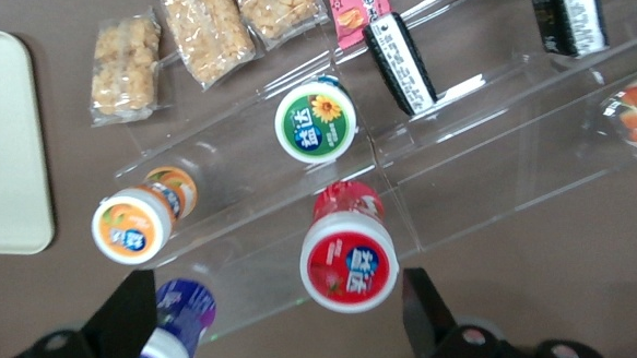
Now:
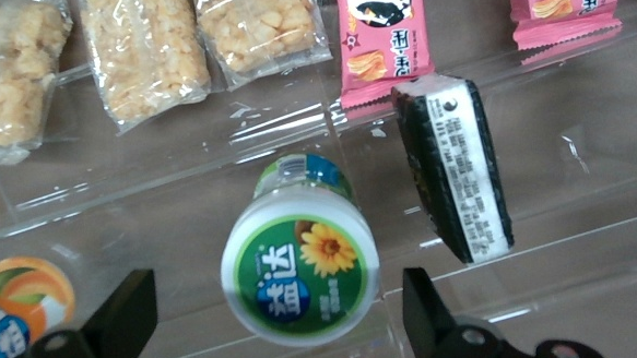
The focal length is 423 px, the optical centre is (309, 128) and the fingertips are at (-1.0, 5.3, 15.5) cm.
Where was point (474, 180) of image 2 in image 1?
[406, 67]
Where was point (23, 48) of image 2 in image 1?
[137, 47]
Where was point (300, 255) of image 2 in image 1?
[312, 113]
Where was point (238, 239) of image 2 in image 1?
[281, 110]
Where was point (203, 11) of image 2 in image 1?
[243, 3]
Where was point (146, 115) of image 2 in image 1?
[218, 76]
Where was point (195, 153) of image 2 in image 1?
[252, 97]
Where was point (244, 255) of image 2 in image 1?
[285, 118]
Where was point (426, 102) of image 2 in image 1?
[371, 27]
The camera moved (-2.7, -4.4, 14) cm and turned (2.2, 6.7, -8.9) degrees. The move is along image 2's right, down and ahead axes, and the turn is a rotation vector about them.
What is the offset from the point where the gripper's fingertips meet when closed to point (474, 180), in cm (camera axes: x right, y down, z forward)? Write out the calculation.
Match in image 1: (406, 67)
Lens distortion: small
Corrected for the turn = (406, 67) rotated by (-2.2, -6.7, 8.9) degrees = (362, 96)
Parallax in x = 362 - 474 = -112 px
Pixels from centre = 362 - 309 = 53 px
Depth = (focal length * move right - pixels from centre * move ahead) / parallax = (423 * (-2.7) - 53 * 14) / (-112) = (-1142.1 - 742) / (-112) = -1884.1 / (-112) = 16.8 cm
Right of the camera = (x - centre x) * depth / focal length = (474 - 309) * 16.8 / 423 = 6.6 cm
Down from the camera = (y - centre y) * depth / focal length = (180 - 128) * 16.8 / 423 = 2.1 cm
Offset = (right, down, depth) - fingertips = (6.6, 2.1, 16.8) - (-1.0, 5.3, 15.5) = (7.6, -3.2, 1.3) cm
Between the fingers? no
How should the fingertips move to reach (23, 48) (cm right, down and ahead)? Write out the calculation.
Match in image 1: (137, 47)
Lens distortion: small
Corrected for the turn = (137, 47) rotated by (-2.2, -6.7, 8.9) degrees = (93, 29)
Parallax in x = 93 - 23 = 70 px
Pixels from centre = 93 - 309 = -216 px
Depth = (focal length * move right - pixels from centre * move ahead) / parallax = (423 * (-2.7) - (-216) * 14) / 70 = (-1142.1 - (-3024)) / 70 = 1881.9 / 70 = 26.9 cm
Right of the camera ≈ -18.5 cm
Down from the camera ≈ -5.2 cm
Offset = (right, down, depth) - fingertips = (-18.5, -5.2, 26.9) - (-1.0, 5.3, 15.5) = (-17.5, -10.5, 11.4) cm
Between the fingers? no
